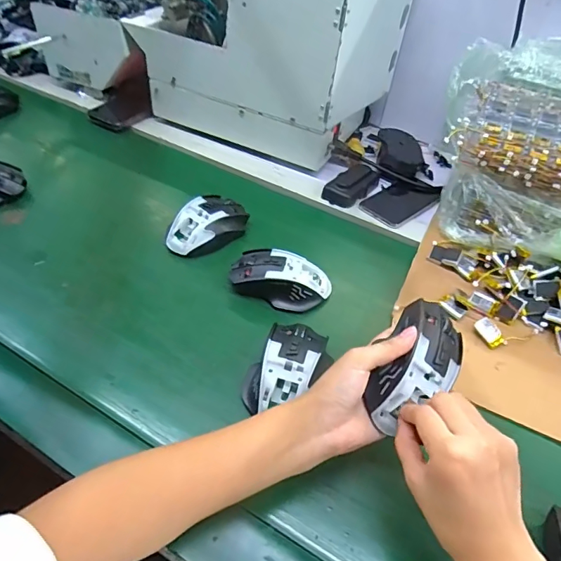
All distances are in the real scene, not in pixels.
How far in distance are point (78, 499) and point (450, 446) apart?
24.7cm

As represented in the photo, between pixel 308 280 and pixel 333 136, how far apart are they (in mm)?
309

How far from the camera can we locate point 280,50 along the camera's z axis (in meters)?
0.610

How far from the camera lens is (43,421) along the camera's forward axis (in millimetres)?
380

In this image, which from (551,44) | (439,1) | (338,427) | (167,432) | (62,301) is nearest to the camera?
(338,427)

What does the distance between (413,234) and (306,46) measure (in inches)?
11.49

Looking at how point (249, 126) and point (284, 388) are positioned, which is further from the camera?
point (249, 126)

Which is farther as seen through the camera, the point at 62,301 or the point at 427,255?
the point at 427,255

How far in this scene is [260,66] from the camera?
25.08 inches

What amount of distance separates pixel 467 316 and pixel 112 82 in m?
0.720

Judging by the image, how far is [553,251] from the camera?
20.21 inches

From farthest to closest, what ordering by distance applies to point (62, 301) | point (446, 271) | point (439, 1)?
point (439, 1) → point (446, 271) → point (62, 301)

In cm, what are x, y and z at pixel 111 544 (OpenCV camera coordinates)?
(-11.1, 17.3, 28.9)

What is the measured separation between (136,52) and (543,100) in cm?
63.4

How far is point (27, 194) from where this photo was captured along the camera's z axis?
2.010ft

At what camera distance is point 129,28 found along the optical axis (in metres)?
0.679

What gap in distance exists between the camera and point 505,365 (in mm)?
479

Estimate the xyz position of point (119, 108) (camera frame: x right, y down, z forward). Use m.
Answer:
(-0.290, -0.311, 0.797)

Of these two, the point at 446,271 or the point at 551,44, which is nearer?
the point at 446,271

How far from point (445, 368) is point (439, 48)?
633mm

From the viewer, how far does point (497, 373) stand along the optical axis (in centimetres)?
47.1

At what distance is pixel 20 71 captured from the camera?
0.893 meters

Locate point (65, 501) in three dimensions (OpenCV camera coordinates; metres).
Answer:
(-0.144, 0.149, 0.297)
